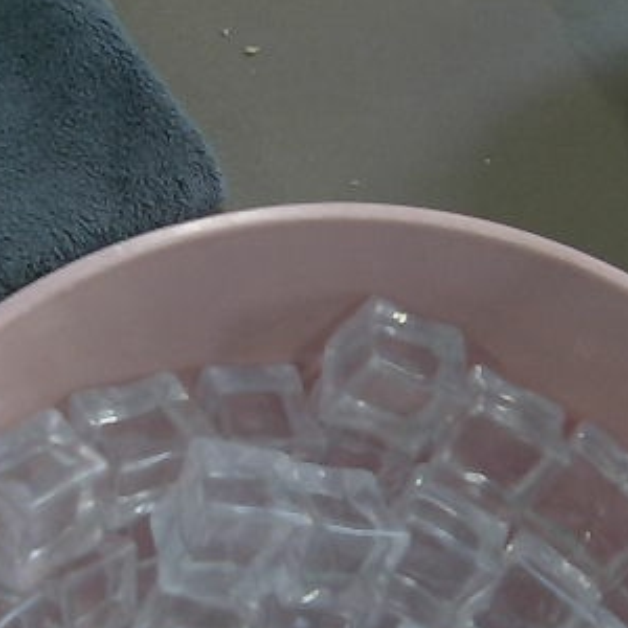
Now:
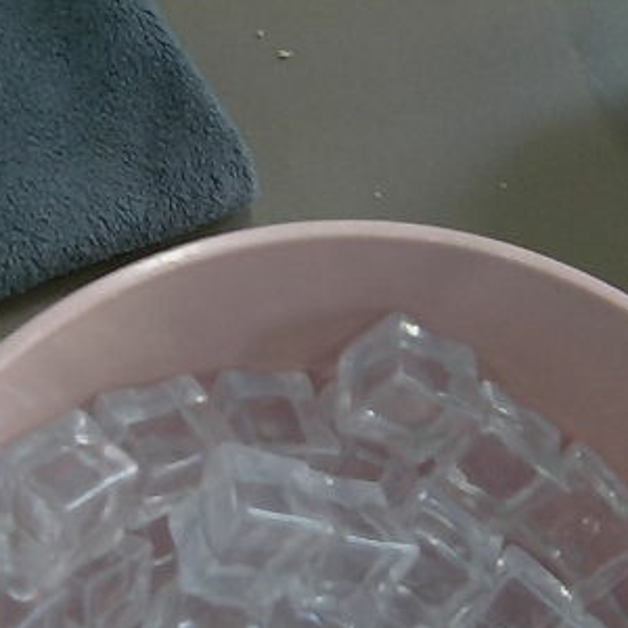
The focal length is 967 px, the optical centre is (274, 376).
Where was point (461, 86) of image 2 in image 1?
[437, 64]
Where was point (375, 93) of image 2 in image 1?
[347, 79]
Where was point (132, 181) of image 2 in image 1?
[98, 190]
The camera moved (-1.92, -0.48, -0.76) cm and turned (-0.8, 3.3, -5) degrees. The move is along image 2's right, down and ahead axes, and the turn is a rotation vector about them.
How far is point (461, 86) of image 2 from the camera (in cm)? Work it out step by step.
In image 1: (437, 64)
Lens distortion: small
Corrected for the turn = (437, 64) rotated by (0.8, -3.3, 5) degrees = (408, 65)
Parallax in x = 408 - 461 = -53 px
Pixels from centre = 408 - 274 = 134 px
Depth = (focal length * move right - pixels from centre * move ahead) / parallax = (967 * (-1.92) - 134 * (-0.76)) / (-53) = (-1856.64 - (-101.84)) / (-53) = -1754.8 / (-53) = 33.1 cm
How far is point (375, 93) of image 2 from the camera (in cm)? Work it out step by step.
In image 1: (347, 79)
Lens distortion: small
Corrected for the turn = (347, 79) rotated by (0.8, -3.3, 5) degrees = (318, 70)
Parallax in x = 318 - 375 = -57 px
Pixels from centre = 318 - 274 = 44 px
Depth = (focal length * move right - pixels from centre * move ahead) / parallax = (967 * (-1.92) - 44 * (-0.76)) / (-57) = (-1856.64 - (-33.44)) / (-57) = -1823.2 / (-57) = 32.0 cm
